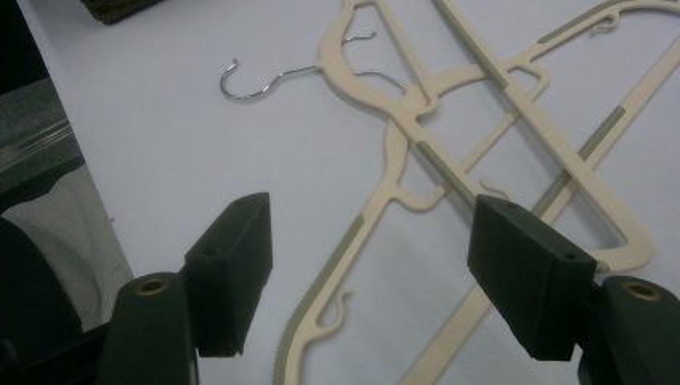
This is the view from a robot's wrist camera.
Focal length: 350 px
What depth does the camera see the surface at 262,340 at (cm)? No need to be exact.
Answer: 18 cm
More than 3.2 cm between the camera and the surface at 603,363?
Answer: yes
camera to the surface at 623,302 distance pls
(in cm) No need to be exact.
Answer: 6 cm
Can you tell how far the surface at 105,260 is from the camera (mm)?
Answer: 280 mm
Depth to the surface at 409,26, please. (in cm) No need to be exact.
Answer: 30 cm
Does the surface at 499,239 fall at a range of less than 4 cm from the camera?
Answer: no
